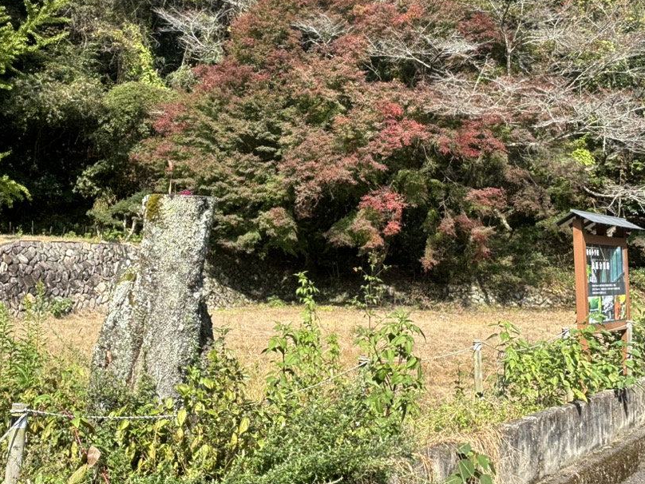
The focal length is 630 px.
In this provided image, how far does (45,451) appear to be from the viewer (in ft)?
8.67

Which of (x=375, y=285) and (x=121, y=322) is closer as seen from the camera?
(x=121, y=322)

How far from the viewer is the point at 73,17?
62.5ft

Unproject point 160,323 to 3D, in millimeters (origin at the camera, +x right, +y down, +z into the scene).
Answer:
(-893, 446, 3417)

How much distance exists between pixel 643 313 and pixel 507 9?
457 inches

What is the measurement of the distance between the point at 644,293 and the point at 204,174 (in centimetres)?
1250

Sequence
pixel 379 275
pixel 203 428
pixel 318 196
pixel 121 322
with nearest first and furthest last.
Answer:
pixel 203 428 → pixel 121 322 → pixel 318 196 → pixel 379 275

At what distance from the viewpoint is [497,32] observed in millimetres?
17185

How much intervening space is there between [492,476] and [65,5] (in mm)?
19854

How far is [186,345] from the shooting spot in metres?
3.41

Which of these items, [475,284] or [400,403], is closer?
[400,403]

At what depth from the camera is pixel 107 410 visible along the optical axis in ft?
10.3

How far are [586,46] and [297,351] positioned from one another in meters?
16.3

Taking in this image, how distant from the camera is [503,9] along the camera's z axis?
1709 cm

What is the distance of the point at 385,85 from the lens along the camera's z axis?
15.3m

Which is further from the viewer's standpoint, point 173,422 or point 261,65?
point 261,65

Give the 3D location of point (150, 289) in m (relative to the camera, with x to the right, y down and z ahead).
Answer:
(-0.97, 0.27, 3.47)

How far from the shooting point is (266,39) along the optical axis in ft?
54.0

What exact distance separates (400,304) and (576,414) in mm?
12390

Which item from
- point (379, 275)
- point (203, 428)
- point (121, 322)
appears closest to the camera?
point (203, 428)

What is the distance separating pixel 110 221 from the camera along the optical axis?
16632 millimetres

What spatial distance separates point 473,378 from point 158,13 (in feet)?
56.8

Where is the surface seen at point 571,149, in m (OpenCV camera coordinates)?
(6.66, -2.51, 17.43)
